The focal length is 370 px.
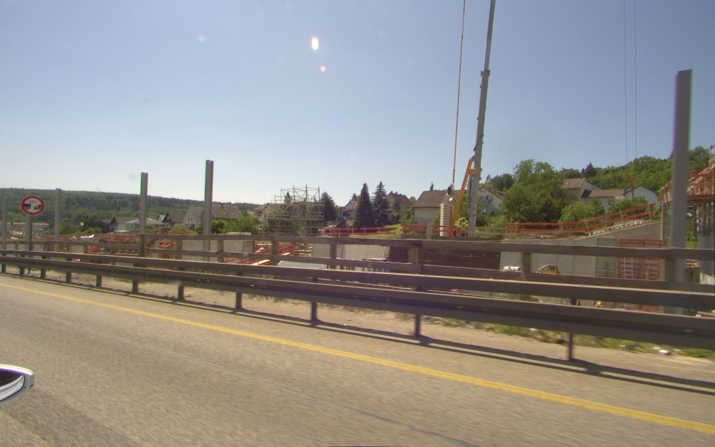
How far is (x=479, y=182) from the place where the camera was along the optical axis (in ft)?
133

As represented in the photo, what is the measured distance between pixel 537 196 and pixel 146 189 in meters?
56.8

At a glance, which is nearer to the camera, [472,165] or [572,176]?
[472,165]

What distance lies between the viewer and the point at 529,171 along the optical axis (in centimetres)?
7714

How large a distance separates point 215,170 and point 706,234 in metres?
29.4

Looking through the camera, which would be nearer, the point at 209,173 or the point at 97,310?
the point at 97,310

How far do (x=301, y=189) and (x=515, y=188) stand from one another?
35.3m

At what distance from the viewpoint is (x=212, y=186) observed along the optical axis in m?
15.3

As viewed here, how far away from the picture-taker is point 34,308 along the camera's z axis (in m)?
7.45

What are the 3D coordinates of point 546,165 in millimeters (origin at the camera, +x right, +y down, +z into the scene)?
(39715, -13241, 77210)

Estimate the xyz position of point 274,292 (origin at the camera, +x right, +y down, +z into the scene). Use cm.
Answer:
(-150, 107, 659)

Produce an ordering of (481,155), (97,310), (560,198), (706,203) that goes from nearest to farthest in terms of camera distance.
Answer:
(97,310) → (706,203) → (481,155) → (560,198)

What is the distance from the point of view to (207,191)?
15.2m

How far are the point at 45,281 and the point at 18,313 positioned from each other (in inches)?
218

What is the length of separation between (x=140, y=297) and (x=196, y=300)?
1526 mm

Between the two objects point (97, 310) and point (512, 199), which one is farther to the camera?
point (512, 199)

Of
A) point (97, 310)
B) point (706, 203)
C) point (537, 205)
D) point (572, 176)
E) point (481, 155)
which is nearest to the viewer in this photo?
point (97, 310)

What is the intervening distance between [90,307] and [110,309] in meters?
0.58

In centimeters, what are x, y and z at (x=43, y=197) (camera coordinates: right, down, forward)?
(-1231, -124, 1432)

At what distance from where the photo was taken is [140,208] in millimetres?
17658

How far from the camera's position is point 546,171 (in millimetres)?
76449

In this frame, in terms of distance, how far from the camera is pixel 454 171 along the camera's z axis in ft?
138

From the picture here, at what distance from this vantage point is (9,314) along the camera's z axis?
690cm
